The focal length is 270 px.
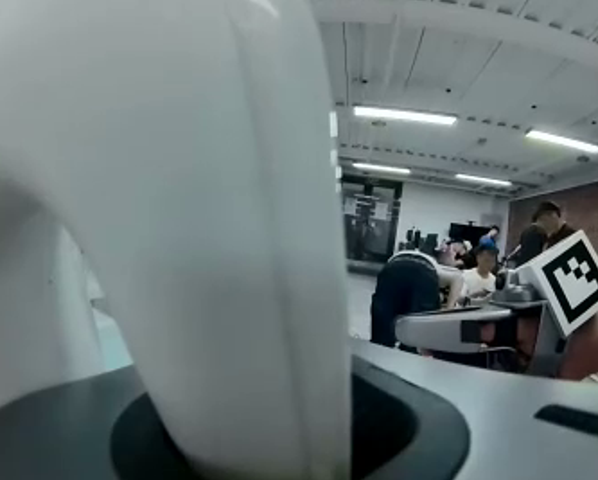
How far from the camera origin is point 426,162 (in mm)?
4624

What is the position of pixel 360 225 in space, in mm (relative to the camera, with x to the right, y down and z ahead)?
(1227, -274, 5398)

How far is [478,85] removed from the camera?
2.457m

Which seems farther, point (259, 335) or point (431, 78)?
point (431, 78)

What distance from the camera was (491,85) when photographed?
238.6 centimetres

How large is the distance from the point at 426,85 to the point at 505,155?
244.2 cm

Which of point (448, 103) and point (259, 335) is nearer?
point (259, 335)

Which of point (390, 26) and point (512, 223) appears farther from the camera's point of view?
point (512, 223)

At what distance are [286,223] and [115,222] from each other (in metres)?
0.032

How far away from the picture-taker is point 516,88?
229.8cm

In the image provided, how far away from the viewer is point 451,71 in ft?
7.696

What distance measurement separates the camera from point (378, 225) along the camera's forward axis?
5.324m

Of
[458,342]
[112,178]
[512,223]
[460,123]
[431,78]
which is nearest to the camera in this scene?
[112,178]

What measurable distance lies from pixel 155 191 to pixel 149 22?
0.032 metres

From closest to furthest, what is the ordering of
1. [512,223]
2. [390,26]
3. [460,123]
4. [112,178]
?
[112,178], [390,26], [460,123], [512,223]

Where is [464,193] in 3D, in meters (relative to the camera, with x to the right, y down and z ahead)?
(3.254, -0.831, 4.859)

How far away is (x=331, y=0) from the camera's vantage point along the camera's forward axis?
168.6 centimetres

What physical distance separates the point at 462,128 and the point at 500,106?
0.748 m

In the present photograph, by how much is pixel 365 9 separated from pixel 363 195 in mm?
3827

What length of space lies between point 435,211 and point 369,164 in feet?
5.359

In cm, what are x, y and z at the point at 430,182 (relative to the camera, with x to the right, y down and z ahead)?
(258.0, -106.6, 497.2)

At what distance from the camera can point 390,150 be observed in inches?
180.95

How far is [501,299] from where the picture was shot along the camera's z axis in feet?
0.766
